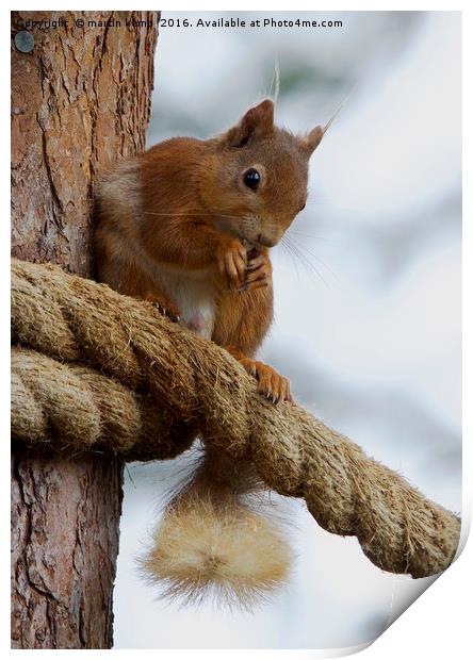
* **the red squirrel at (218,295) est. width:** 9.2cm
